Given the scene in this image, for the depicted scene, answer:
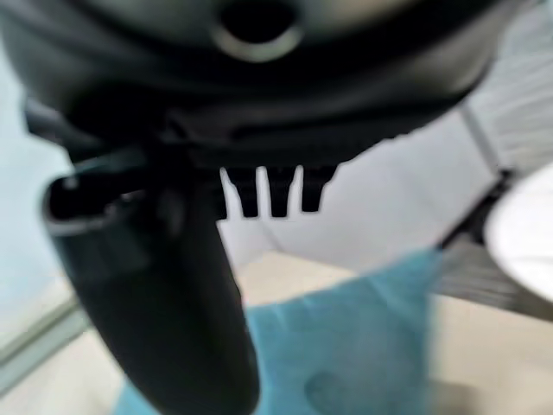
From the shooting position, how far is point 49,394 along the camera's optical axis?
0.422 meters

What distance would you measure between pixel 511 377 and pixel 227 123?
25.4 centimetres

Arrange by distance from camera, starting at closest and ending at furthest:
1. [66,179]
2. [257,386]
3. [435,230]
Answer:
1. [66,179]
2. [257,386]
3. [435,230]

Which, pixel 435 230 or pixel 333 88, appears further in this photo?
pixel 435 230

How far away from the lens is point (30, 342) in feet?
1.448

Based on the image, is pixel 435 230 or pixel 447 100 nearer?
pixel 447 100

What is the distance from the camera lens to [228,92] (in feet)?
0.155

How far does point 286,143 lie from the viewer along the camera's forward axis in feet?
0.201

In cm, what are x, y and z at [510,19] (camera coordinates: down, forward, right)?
(-3.8, 4.9, 4.5)

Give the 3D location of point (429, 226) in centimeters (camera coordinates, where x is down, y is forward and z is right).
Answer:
(3.6, 97.2, 57.1)

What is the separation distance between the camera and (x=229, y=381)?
3.24 inches

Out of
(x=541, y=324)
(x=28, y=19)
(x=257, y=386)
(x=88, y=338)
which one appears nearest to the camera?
(x=28, y=19)

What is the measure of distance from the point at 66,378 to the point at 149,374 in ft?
1.734

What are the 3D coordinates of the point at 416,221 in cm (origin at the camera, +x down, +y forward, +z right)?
(2.0, 95.7, 51.5)

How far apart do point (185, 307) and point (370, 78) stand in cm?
6.6

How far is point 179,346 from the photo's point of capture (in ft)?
0.229

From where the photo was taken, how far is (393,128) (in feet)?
0.197

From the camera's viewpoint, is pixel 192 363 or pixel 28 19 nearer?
pixel 28 19

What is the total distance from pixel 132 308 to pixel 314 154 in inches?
2.31

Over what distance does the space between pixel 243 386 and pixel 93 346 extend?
51.0 centimetres

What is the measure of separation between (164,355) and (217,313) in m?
0.017

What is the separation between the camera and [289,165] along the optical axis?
0.074m

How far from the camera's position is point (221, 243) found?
0.079 metres
